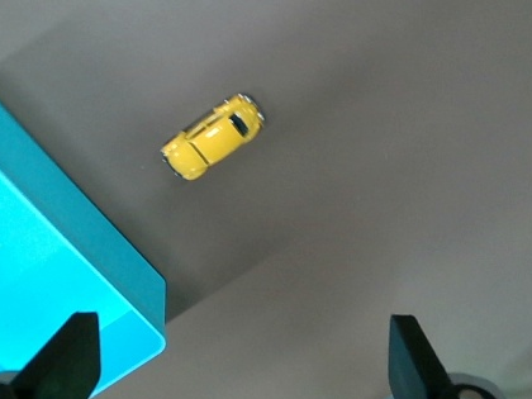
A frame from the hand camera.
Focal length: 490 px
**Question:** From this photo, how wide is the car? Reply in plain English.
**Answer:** I'd say 0.044 metres.

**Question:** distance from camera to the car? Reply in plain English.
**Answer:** Looks like 0.485 metres.

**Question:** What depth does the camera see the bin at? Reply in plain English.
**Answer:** The depth is 0.510 metres.

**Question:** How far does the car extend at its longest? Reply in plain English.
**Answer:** Best guess, 0.107 metres.

